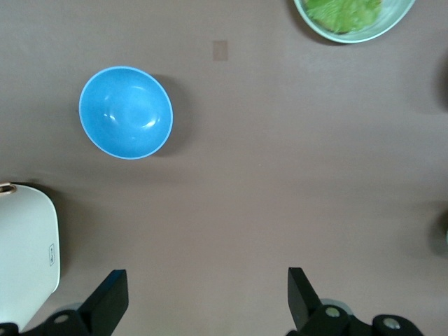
Q: How much farther forward along the approach axis is the blue bowl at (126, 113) than the fingertips? Report lengths in centimetres. Answer in JSON.
A: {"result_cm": 28.4}
Q: How much farther forward along the approach axis is the toaster than the fingertips? Report lengths in centimetres. Answer in JSON.
A: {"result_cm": 23.1}
Q: I'm the arm. In my wrist camera, how far is the blue bowl above or below where I'm pointing? Report lengths in centimetres. Answer in JSON. Count up as positive.
A: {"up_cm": 13.1}
Q: How far do I shift left or right to line up with the toaster? Report lengths in centimetres. Answer in JSON. Use signs: + is right.
A: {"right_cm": -29.1}
Q: Horizontal alignment with the blue bowl requires moving which way, left or right? Answer in JSON.
A: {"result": "left"}
